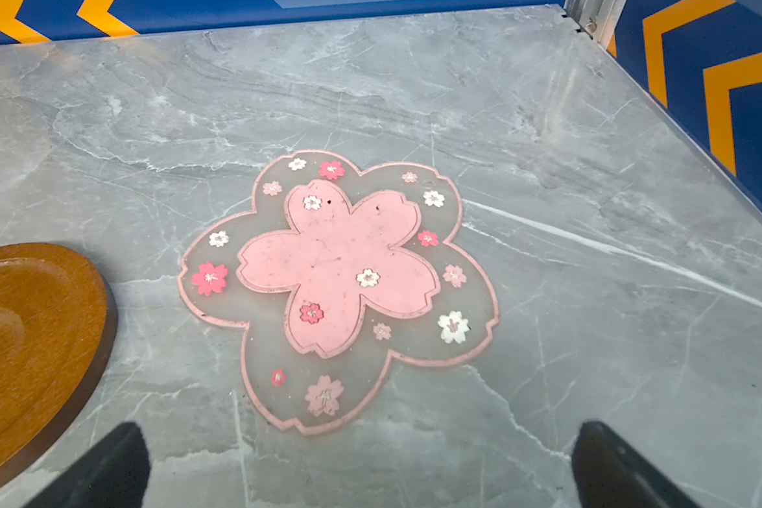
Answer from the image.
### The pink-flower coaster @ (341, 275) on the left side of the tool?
yes

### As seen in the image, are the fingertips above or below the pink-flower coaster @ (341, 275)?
below

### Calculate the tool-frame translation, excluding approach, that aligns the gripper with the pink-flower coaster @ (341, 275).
0.4 inches left, then 1.7 inches down

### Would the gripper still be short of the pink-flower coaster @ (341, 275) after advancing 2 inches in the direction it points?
yes

